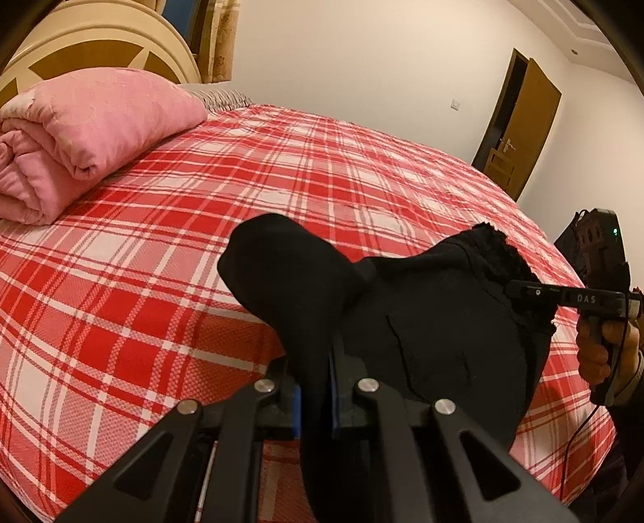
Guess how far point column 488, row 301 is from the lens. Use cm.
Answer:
19.6 cm.
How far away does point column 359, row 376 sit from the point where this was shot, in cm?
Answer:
8.3 cm.
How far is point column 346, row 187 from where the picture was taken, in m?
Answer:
0.429 m.
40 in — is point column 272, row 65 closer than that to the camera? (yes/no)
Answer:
No.
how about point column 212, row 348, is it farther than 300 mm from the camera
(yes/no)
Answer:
No.
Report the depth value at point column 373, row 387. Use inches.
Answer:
2.9 in.
